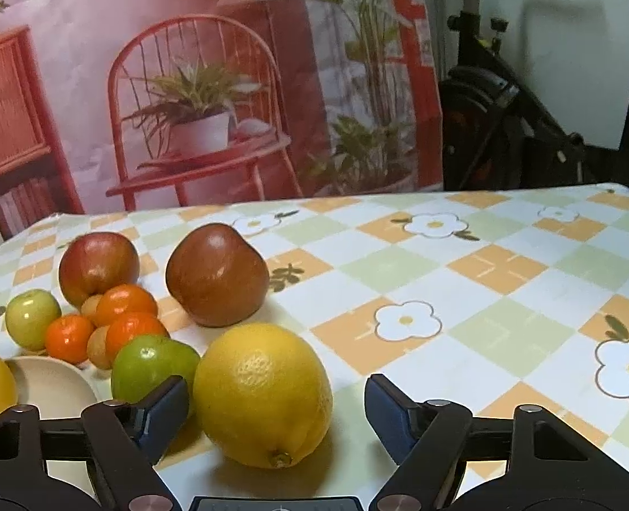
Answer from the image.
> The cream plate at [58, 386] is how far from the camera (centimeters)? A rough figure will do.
Around 21 cm.
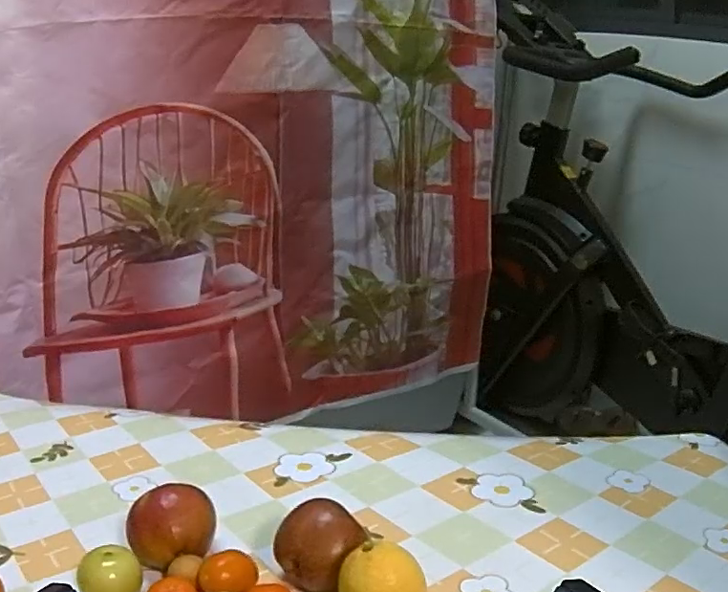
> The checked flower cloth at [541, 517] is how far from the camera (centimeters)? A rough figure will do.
Around 61 cm.
